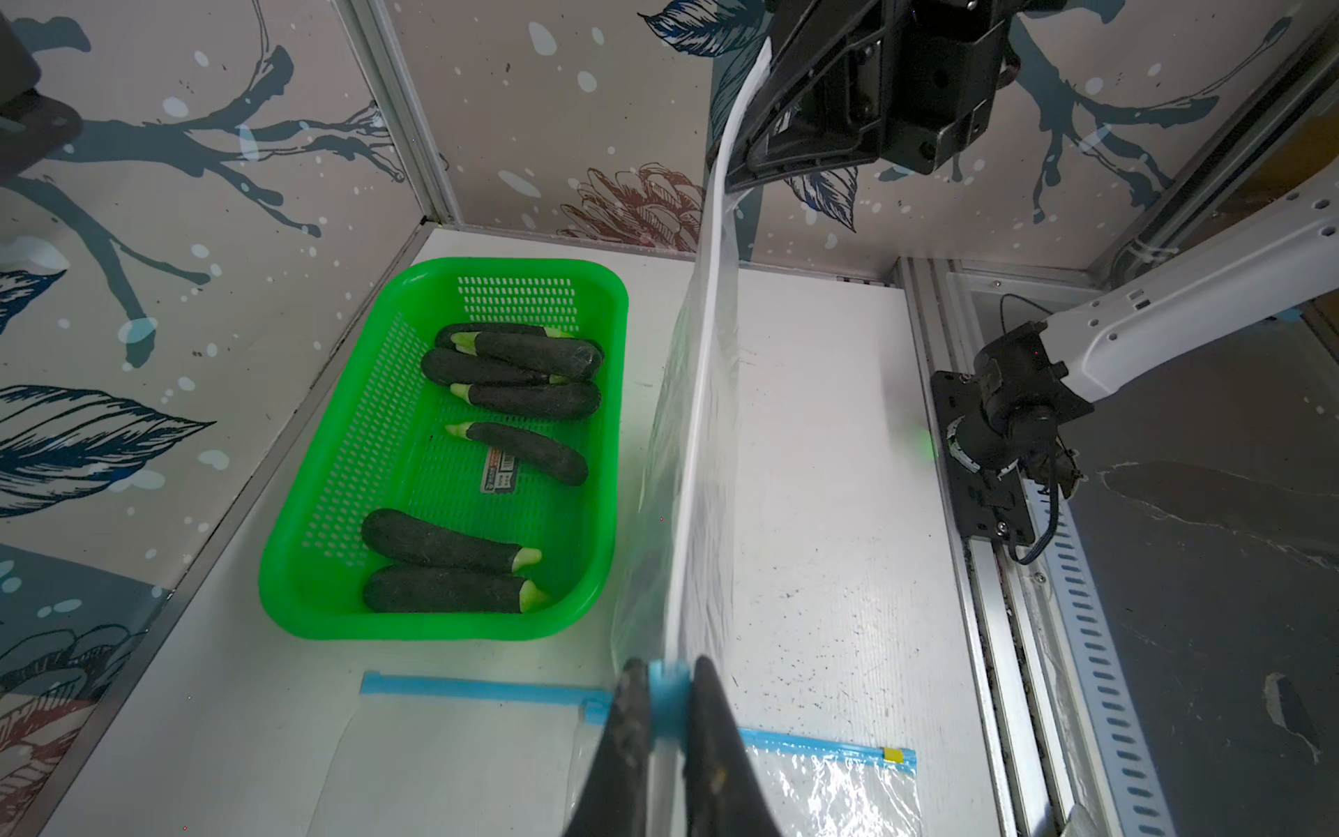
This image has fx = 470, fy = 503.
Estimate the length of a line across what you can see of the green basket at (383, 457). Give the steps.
Actual size ≈ 26.2 cm
Edge pixels: (312, 442), (617, 458)
Size in pixels = √((617 - 312)² + (458 - 442)²) = 305 px
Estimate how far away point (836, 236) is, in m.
0.688
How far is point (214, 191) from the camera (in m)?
0.453
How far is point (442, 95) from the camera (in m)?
0.630
